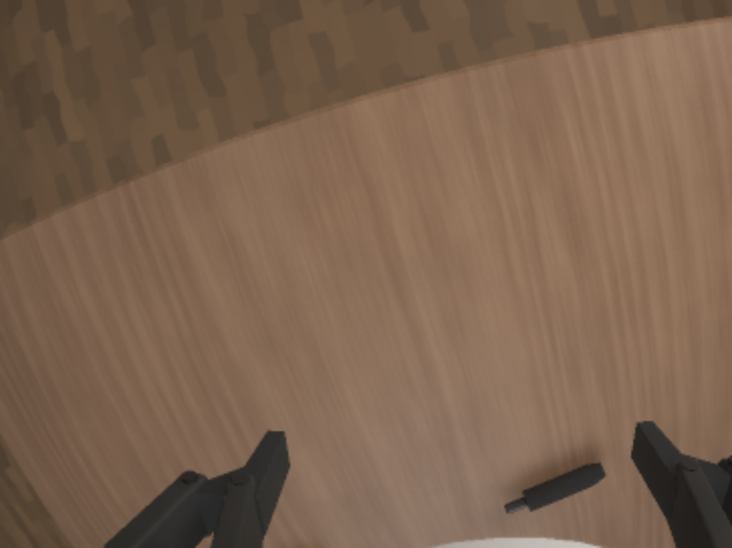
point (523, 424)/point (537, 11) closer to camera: point (523, 424)
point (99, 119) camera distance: 111 cm
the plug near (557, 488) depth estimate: 24 cm
